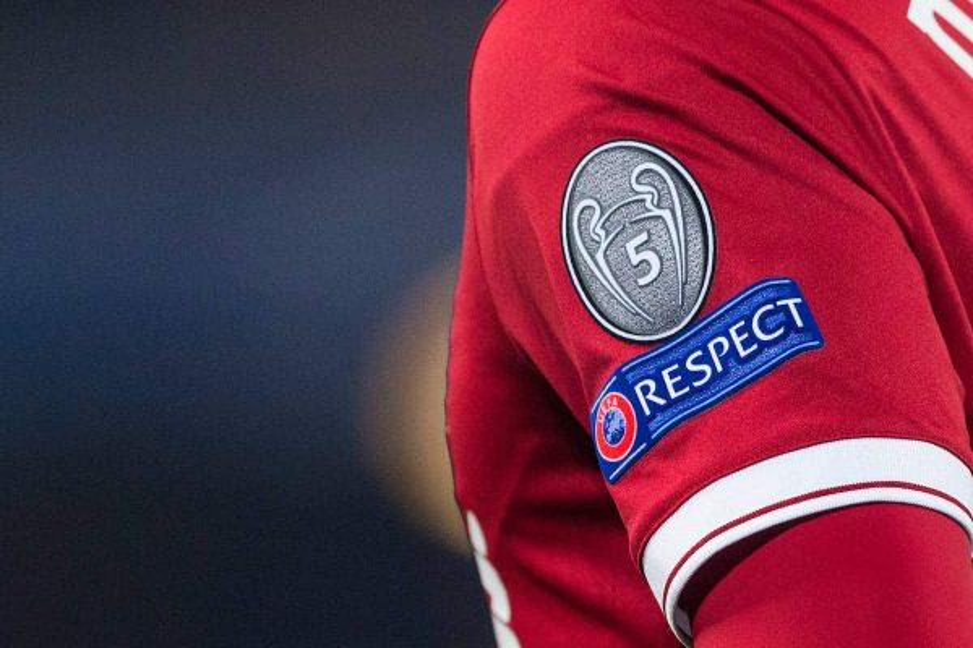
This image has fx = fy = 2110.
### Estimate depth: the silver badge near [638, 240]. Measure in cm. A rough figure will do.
approx. 83 centimeters

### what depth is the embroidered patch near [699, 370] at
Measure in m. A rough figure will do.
approx. 0.80 meters

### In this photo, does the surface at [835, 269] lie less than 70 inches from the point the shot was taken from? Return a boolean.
true

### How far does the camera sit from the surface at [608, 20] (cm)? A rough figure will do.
approx. 86 centimeters

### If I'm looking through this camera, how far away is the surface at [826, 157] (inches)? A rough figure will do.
approx. 32 inches

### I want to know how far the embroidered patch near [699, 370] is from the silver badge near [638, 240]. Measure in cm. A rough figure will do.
approx. 6 centimeters

